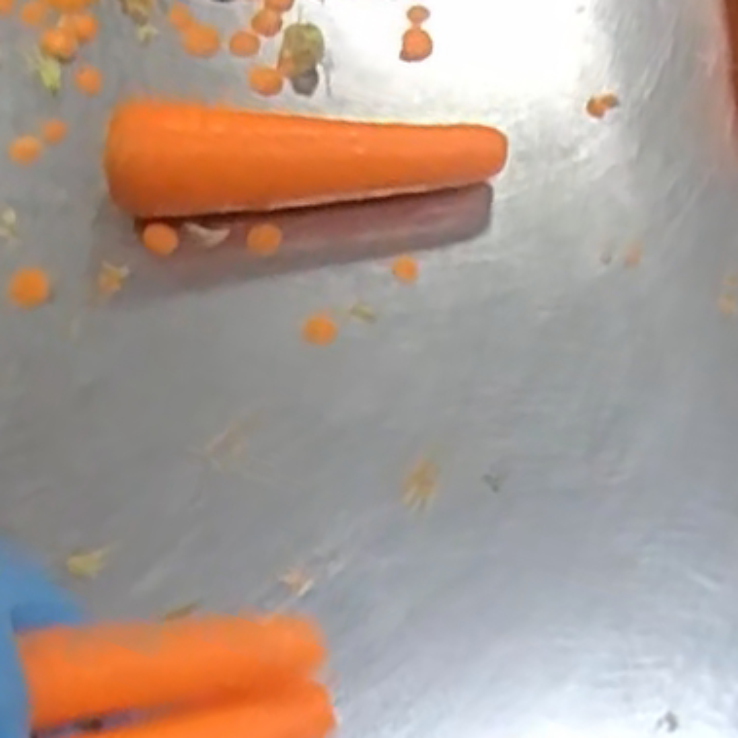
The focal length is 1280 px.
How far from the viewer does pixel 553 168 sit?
0.631 meters

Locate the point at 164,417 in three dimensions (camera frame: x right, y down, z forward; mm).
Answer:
(-89, 21, 550)

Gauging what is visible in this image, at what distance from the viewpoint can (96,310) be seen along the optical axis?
1.871 ft

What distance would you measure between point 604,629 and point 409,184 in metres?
0.216

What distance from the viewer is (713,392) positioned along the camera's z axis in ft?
1.935

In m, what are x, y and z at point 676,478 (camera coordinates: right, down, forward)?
(0.130, 0.047, 0.568)

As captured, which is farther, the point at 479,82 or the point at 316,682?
the point at 479,82

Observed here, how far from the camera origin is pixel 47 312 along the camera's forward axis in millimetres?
566

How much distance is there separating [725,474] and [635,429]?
0.041 meters

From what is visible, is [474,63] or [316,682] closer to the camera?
[316,682]

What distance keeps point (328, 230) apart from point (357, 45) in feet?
0.332

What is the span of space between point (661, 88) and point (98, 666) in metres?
0.399

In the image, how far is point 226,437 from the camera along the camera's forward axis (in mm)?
551

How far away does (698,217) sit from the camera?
62.9 cm

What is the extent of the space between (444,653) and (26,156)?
11.73 inches

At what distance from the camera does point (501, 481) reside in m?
0.560

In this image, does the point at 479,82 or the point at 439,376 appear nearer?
the point at 439,376

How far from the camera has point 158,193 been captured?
57.6 cm

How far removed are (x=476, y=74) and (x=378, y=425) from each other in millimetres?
192

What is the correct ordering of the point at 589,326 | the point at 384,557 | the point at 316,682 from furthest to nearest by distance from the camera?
the point at 589,326 > the point at 384,557 > the point at 316,682

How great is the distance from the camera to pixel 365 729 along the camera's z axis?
0.506 metres

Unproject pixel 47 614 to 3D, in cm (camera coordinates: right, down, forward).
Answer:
(-11.3, 8.7, 44.0)

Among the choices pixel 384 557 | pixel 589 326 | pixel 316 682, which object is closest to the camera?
pixel 316 682
